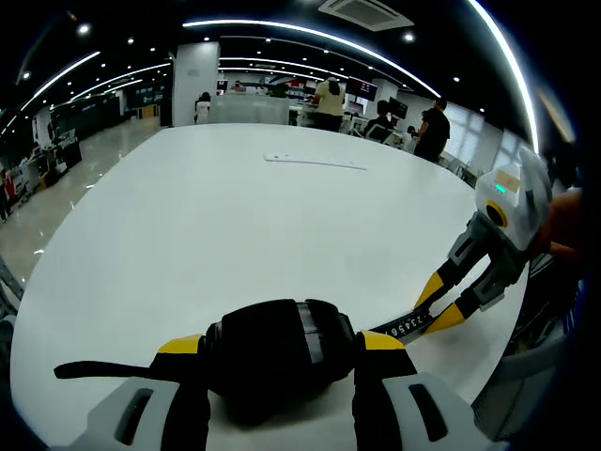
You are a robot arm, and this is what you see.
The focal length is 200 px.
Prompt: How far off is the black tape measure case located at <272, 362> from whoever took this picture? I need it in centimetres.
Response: ~6.7 cm.

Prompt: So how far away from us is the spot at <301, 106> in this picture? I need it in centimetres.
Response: ~294.8 cm.

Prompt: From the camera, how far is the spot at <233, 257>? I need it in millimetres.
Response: ~215 mm.

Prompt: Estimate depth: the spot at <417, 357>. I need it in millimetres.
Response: ~145 mm.

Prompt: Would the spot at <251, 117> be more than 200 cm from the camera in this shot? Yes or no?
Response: No.

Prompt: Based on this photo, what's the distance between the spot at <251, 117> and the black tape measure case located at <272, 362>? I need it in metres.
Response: ~1.144 m.

